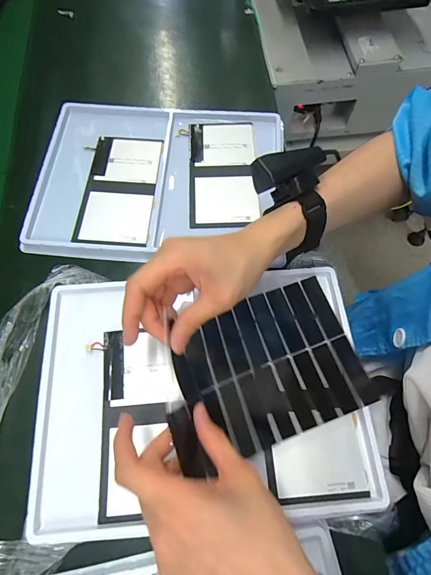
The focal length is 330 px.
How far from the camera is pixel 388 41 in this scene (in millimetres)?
599

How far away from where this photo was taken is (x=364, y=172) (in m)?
0.336

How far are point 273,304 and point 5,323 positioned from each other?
0.281 meters

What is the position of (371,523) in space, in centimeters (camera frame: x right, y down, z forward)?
(13.8, 20.9, 29.4)

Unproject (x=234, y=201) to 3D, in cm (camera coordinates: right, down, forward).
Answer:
(3.9, -17.3, 66.9)

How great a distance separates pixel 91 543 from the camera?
290 mm

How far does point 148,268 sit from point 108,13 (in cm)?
64.1

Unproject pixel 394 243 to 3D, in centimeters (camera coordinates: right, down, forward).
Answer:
(57.2, -14.1, 105.9)

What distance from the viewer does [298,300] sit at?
14.43 inches

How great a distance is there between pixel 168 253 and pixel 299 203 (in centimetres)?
13.6

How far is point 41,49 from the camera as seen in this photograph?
1.962ft

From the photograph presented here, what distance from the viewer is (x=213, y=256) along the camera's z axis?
0.276m

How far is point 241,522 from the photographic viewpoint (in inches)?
7.86

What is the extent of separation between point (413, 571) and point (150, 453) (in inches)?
9.77

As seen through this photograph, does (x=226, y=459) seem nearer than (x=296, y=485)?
Yes

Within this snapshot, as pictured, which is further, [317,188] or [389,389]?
[389,389]

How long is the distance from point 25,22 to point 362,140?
70.3 centimetres

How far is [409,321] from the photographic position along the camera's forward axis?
0.326 metres

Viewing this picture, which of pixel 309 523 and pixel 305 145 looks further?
pixel 305 145

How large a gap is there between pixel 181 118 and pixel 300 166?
0.260m

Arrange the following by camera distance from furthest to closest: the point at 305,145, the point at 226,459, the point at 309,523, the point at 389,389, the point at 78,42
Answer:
the point at 305,145, the point at 78,42, the point at 389,389, the point at 309,523, the point at 226,459

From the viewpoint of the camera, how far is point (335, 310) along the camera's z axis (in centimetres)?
36.4

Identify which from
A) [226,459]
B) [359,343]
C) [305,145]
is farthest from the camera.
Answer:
[305,145]
